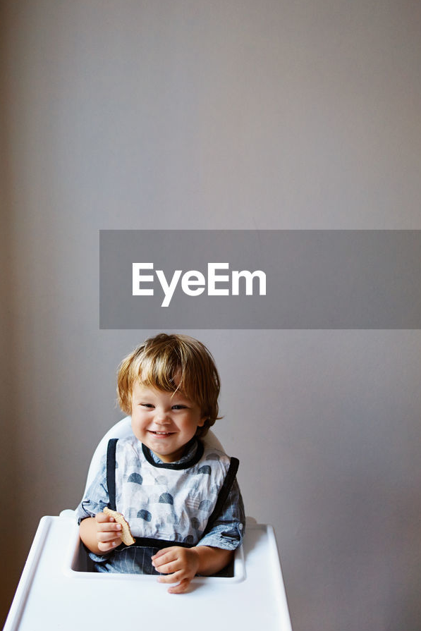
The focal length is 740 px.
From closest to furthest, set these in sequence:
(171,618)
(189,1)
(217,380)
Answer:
(171,618)
(217,380)
(189,1)

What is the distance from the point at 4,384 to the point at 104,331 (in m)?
0.28

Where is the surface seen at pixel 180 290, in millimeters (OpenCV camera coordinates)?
(-69, -59, 1726)

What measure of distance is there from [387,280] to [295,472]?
51 cm

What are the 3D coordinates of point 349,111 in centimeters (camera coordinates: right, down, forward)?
(31, -45, 164)

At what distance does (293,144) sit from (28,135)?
61 centimetres

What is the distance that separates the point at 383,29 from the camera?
1608 millimetres

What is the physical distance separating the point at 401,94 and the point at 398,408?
0.71 meters

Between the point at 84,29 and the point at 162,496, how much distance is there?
1.04 m

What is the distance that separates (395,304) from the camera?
1.71 meters

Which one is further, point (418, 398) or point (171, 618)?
point (418, 398)

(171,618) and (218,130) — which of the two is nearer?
(171,618)

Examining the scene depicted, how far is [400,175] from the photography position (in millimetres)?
1656

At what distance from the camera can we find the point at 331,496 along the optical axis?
5.90 ft

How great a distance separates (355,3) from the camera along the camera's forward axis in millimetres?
1601

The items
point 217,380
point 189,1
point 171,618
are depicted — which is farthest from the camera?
point 189,1

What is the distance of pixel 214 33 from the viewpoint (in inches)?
64.1

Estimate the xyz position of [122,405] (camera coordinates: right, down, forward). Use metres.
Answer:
(-0.16, 0.16, 1.36)

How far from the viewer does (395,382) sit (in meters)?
1.74

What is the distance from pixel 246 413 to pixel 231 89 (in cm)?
75

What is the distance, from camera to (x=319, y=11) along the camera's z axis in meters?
1.61

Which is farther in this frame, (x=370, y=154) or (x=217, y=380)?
(x=370, y=154)

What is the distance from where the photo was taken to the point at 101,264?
1.73 meters
